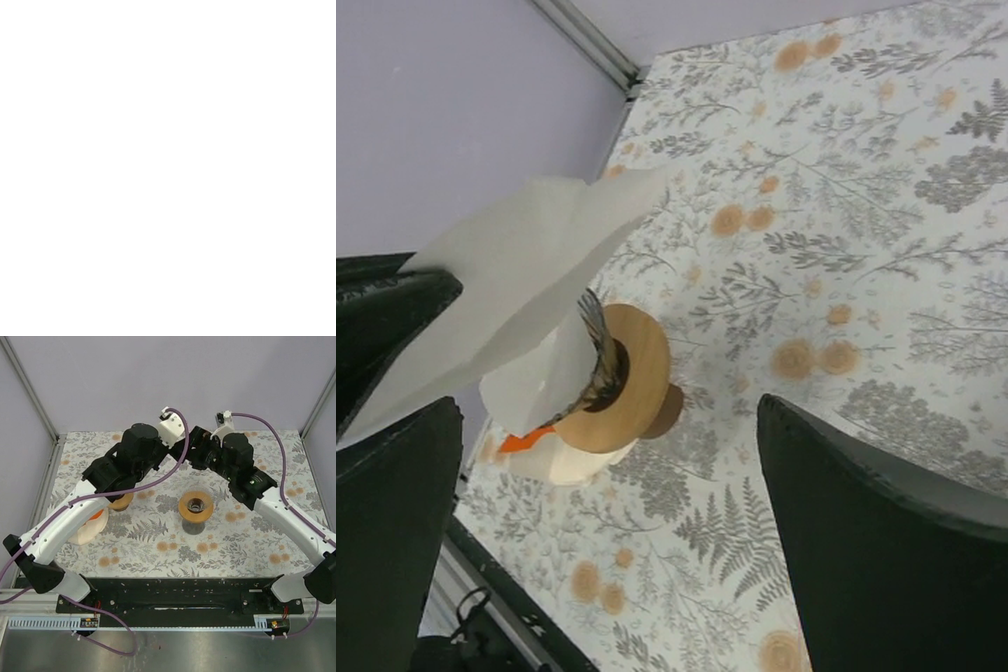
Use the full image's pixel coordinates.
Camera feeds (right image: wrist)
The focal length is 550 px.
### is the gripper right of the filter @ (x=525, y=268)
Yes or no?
Yes

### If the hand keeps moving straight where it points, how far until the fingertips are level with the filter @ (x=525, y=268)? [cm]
3.3 centimetres

